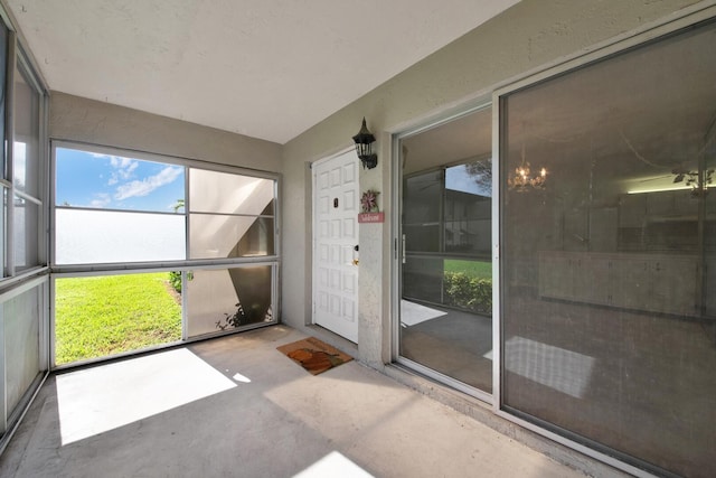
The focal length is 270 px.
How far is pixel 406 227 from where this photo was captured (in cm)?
262

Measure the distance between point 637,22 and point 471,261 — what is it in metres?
1.77

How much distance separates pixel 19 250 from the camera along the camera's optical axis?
210 cm

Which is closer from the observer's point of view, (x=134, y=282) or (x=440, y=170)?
(x=440, y=170)

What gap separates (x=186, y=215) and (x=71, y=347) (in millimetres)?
1882

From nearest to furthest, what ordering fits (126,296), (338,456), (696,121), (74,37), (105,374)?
(696,121) < (338,456) < (74,37) < (105,374) < (126,296)

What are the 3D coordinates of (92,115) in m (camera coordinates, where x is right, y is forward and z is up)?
(-2.72, 2.73, 1.26)

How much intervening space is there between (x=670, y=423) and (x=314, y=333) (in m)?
3.04

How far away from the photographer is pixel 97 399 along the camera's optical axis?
7.11ft

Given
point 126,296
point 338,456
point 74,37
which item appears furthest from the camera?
point 126,296

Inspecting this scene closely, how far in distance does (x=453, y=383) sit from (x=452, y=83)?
2.38 metres

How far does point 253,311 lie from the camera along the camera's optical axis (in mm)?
3916

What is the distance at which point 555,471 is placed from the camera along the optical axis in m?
1.48

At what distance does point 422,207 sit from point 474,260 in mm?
690

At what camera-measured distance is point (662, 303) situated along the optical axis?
130 centimetres

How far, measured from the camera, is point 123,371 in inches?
103

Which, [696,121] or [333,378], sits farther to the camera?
[333,378]

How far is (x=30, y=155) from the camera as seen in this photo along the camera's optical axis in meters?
2.32

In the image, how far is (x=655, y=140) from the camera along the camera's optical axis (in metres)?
1.31

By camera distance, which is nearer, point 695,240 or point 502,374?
point 695,240

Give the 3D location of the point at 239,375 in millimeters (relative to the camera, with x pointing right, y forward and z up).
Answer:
(-1131, 2549, -1308)

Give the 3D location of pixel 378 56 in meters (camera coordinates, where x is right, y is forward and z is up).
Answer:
(0.17, 2.17, 1.49)

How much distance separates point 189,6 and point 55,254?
2.65 m
